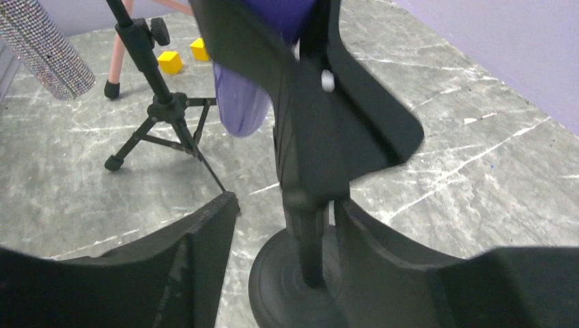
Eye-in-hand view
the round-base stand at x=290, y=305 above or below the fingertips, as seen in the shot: Below.
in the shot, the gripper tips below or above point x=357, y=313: Above.
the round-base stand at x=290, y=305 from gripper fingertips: 13 centimeters.
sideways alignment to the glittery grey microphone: Left: 19 centimeters.
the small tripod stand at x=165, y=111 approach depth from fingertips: 14 centimeters.
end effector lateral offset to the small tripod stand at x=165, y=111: Left: 12 centimeters.
